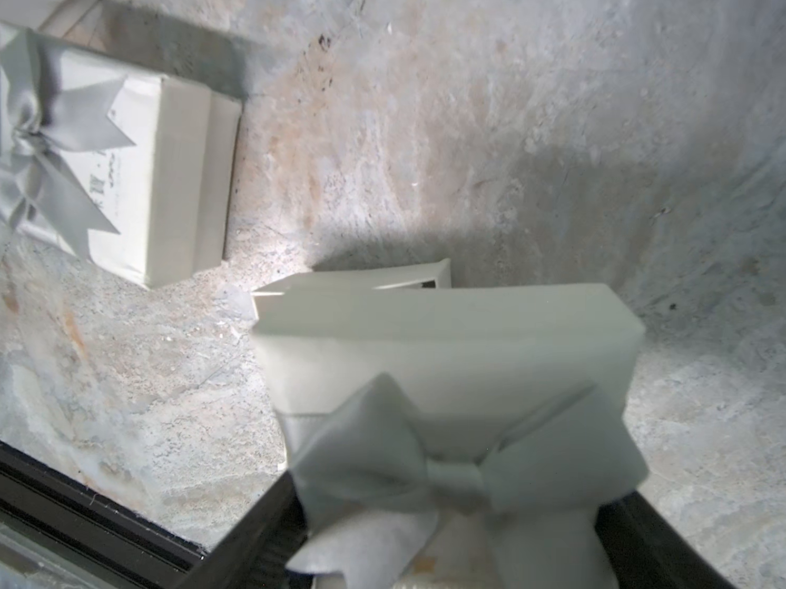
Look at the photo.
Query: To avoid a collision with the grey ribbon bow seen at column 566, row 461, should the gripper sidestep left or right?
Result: Left.
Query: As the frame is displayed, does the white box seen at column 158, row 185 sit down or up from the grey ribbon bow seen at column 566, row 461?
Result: Up.
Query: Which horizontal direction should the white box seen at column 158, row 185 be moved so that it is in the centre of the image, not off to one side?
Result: Right.
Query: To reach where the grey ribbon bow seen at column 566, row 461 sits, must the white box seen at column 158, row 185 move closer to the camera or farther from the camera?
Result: Closer.
